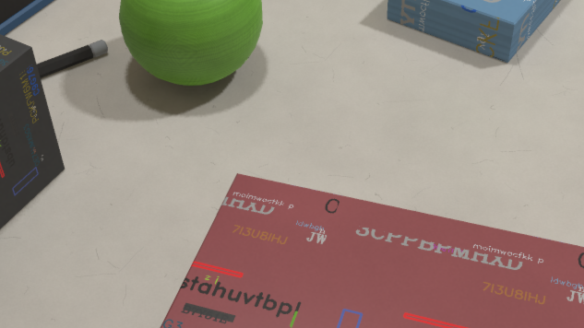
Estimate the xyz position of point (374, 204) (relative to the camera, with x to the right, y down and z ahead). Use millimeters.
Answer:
(29, 14, 336)

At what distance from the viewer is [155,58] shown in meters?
0.47

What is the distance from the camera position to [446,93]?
49.7cm

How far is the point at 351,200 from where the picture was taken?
337mm

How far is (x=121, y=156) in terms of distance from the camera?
470 millimetres

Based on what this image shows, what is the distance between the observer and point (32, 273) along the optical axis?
0.42 m

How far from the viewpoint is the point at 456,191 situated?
44.7cm

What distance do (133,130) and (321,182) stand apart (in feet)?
0.34

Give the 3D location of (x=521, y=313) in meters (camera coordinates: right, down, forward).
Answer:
(0.072, 0.047, 0.301)

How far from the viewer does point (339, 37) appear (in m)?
0.54

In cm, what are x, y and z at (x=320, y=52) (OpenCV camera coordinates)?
(1.6, -6.2, 52.5)

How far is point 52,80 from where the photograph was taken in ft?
1.69

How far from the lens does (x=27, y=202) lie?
446 mm
